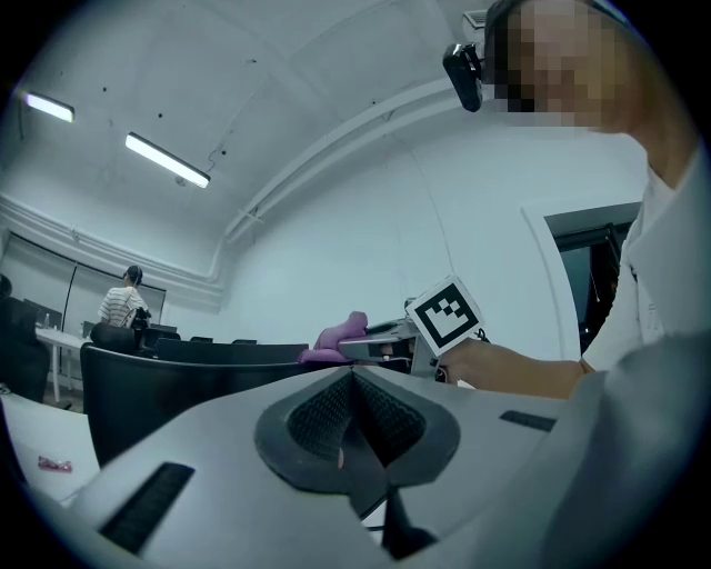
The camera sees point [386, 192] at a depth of 4 feet.
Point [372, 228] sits 4 feet from the camera.
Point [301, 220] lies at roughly 6 feet from the camera.
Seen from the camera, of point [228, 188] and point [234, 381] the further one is point [228, 188].
